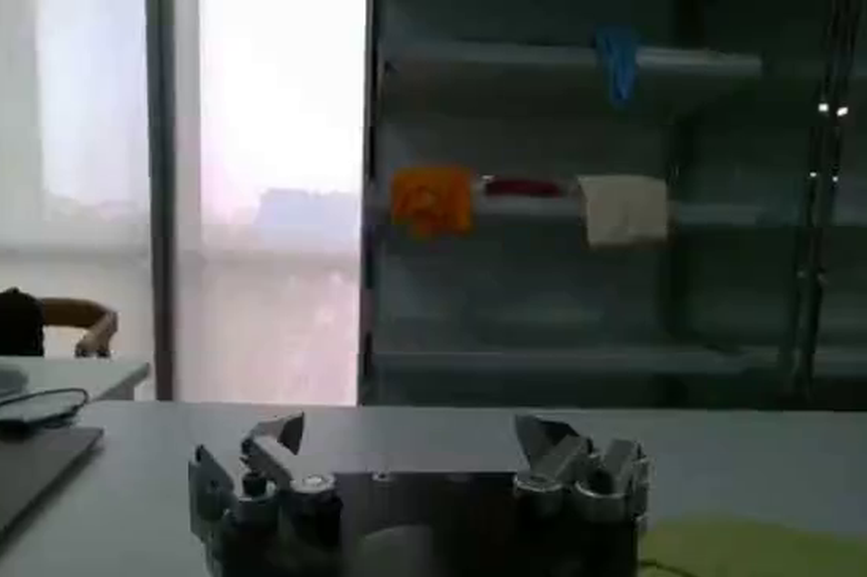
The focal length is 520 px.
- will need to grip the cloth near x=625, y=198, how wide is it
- around 192 millimeters
